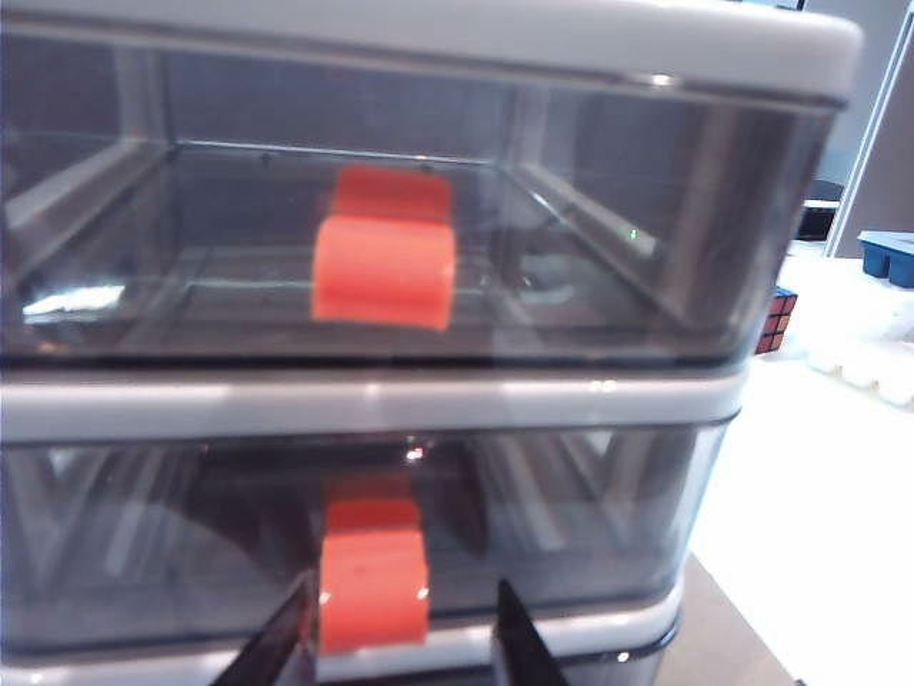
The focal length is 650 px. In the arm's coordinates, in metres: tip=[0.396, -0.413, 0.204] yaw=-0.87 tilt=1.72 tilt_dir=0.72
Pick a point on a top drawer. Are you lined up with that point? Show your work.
Top drawer: pixel (287, 185)
Going straight down, the gripper lands at: (405, 604)
Gap right in the picture: about -0.020 m
Gap up in the picture: about 0.010 m
Picture right, in the arm's axes = (cos(yaw), sin(yaw)) = (cos(-0.87), sin(-0.87)) = (0.645, -0.764)
Picture up, in the arm's axes = (-sin(yaw), cos(yaw)) = (0.764, 0.645)
Move = gap right * picture right + gap up * picture up = -0.020 * (0.645, -0.764) + 0.010 * (0.764, 0.645) = (-0.005, 0.022) m
Goal = tip + move = (0.396, -0.413) + (-0.005, 0.022) = (0.391, -0.391) m
Distance to move = sqrt((-0.005)^2 + 0.022^2) = 0.023 m
Lined up (within 0.02 m)? 0.023 >= 0.02, so no
